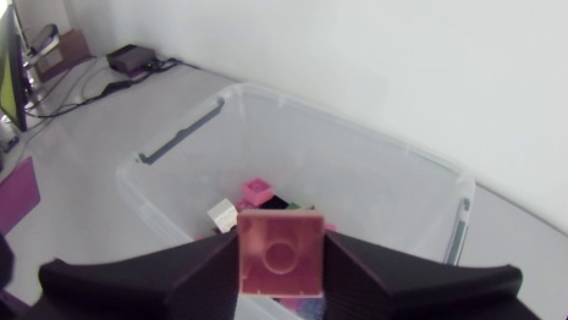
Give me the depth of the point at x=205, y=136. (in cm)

around 31.0 centimetres

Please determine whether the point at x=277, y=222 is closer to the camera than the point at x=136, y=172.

yes

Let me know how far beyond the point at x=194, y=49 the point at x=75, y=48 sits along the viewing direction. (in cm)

around 75.5 centimetres

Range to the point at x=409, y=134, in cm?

around 47.9 centimetres

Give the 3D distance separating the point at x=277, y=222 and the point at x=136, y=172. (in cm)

around 20.5 centimetres

